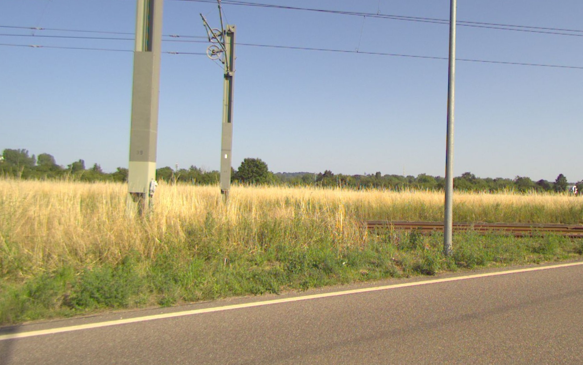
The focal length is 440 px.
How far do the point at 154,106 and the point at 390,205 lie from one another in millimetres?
10543

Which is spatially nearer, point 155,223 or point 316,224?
point 155,223

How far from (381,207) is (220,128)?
6945mm

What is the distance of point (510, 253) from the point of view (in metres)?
7.63

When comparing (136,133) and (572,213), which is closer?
(136,133)

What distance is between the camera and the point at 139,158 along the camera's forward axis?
8350 millimetres

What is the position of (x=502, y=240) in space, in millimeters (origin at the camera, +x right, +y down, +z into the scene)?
(4337, 1140, 8617)

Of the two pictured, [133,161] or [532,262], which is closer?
[532,262]

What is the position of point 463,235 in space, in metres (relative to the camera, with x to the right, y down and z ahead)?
(3.54, 1.05, 8.70)

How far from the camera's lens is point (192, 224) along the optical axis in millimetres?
7578

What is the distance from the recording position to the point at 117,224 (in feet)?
23.3

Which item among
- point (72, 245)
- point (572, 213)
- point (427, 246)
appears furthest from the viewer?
point (572, 213)

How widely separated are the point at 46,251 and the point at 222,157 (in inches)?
447

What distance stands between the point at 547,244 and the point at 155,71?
8384mm

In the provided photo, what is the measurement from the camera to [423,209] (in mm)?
16755

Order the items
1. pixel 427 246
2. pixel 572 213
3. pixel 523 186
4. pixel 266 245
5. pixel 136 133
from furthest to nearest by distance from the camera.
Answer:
pixel 523 186 → pixel 572 213 → pixel 136 133 → pixel 427 246 → pixel 266 245

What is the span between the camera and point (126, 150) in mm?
8415

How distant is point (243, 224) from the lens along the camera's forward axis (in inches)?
298

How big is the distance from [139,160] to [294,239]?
3176 mm

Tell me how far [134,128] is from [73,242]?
2484 mm

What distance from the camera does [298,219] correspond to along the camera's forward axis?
808 centimetres

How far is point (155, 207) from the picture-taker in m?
7.43

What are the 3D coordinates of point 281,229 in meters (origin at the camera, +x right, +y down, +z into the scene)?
(-0.16, 0.78, 7.69)
